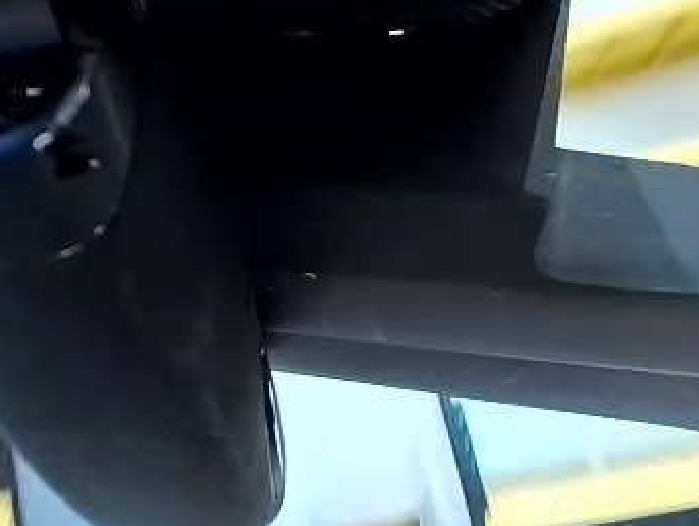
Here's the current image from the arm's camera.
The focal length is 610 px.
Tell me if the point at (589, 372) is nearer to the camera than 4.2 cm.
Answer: No.
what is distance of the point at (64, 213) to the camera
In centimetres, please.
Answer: 5.3
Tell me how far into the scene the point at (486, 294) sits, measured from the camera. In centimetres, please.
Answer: 8.3
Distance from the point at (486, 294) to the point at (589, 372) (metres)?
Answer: 0.026
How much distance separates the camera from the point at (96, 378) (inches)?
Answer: 2.6
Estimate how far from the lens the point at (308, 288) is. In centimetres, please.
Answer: 8.0
